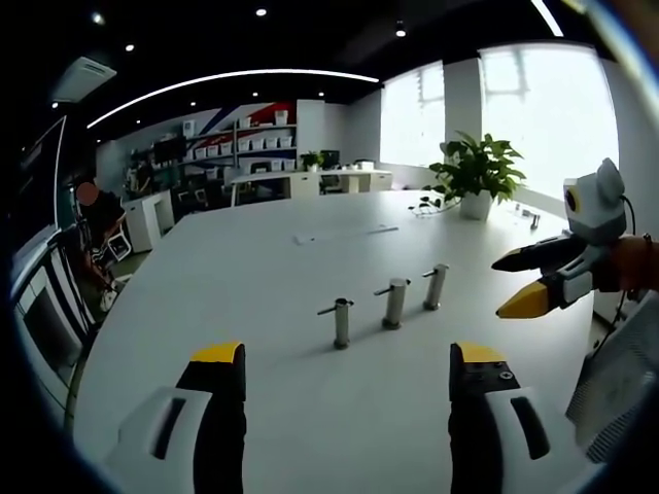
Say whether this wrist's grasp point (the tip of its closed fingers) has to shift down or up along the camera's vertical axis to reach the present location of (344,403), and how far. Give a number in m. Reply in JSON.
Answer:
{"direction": "down", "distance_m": 0.083}

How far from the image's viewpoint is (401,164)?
3.71 metres

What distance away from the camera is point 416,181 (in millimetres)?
3402

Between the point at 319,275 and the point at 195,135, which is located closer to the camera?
the point at 319,275

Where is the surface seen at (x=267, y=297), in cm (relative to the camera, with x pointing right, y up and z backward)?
(-11.6, -7.3, -31.5)

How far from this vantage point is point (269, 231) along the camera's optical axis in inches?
23.65

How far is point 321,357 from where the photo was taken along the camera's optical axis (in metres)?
0.22

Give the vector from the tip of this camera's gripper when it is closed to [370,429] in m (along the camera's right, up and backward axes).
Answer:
(0.020, -0.094, -0.022)

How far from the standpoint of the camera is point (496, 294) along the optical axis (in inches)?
12.12

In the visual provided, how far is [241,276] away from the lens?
14.59 inches

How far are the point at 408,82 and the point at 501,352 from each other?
431.5 centimetres

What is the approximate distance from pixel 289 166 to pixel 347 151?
1.64 m

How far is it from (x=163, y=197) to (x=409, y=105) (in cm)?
453.8

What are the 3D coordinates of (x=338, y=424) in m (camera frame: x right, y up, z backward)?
(-0.004, -0.150, -0.144)

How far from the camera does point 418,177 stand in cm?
333.9

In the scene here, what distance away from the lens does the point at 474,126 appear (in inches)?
79.91

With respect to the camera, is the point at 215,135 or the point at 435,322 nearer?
the point at 435,322

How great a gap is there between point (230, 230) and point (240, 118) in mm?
5340

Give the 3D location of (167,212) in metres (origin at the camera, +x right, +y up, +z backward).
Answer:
(-2.971, 0.644, -2.769)

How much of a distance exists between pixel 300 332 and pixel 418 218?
62.1 centimetres

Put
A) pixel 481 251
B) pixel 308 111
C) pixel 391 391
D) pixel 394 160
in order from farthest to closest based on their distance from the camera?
pixel 308 111, pixel 394 160, pixel 481 251, pixel 391 391

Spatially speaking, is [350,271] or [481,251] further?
[481,251]

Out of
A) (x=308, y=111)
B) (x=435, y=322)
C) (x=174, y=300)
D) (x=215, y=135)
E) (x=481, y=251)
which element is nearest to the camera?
(x=435, y=322)

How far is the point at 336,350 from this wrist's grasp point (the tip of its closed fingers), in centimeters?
12.5

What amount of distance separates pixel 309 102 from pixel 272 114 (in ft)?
3.34

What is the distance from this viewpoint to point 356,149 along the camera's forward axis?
16.660 feet

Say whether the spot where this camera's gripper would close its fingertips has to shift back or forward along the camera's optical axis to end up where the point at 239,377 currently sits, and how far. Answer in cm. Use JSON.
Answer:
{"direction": "back", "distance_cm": 4.2}
